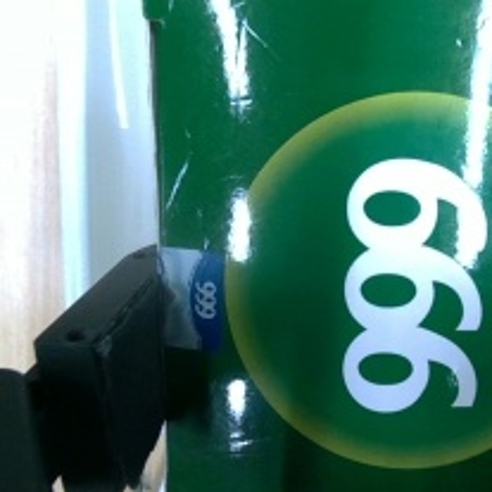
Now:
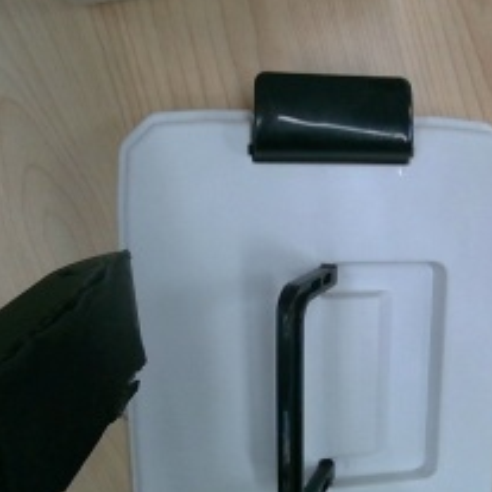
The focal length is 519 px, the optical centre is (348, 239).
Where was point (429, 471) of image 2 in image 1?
out of view
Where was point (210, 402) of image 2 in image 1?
out of view
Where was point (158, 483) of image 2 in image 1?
out of view
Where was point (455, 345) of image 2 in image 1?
out of view
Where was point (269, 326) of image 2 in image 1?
out of view
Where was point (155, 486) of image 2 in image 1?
out of view
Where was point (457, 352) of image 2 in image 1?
out of view
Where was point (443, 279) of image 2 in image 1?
out of view
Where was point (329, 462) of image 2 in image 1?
out of view
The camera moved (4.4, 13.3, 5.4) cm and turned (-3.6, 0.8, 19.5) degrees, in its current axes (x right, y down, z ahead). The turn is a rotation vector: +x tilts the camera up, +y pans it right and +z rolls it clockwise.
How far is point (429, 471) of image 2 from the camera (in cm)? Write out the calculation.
Same point in image 1: out of view, so can't triangulate
Estimated depth ≈ 25.6 cm
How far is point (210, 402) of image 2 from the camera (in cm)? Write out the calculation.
Same point in image 1: out of view, so can't triangulate
Estimated depth ≈ 23.1 cm
